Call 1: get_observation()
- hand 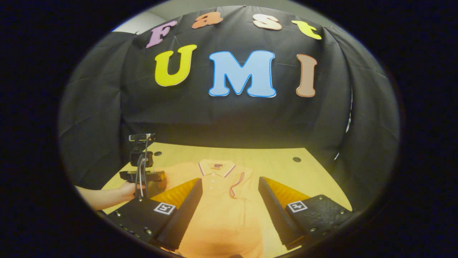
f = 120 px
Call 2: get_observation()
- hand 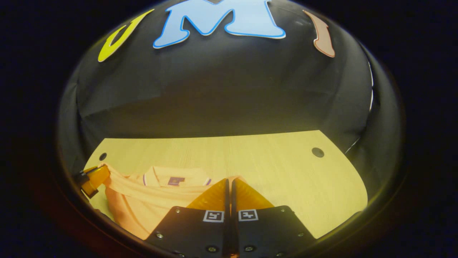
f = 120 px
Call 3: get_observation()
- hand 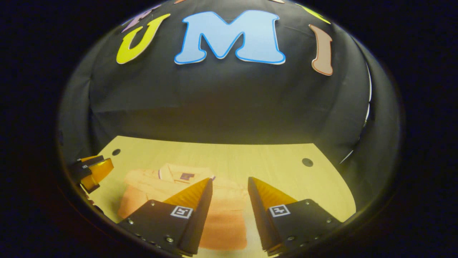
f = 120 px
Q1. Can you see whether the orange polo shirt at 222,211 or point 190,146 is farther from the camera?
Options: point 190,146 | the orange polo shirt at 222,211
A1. point 190,146

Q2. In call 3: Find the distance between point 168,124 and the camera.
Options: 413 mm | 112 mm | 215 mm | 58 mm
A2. 413 mm

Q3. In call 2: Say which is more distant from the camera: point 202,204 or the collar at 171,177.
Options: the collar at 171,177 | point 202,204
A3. the collar at 171,177

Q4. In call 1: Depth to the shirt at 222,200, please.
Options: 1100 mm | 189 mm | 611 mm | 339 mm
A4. 339 mm

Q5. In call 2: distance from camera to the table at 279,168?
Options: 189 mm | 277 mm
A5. 277 mm

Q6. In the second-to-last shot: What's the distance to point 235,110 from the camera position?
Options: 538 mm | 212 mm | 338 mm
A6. 338 mm

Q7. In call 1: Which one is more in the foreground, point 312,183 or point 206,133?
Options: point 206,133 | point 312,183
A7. point 312,183

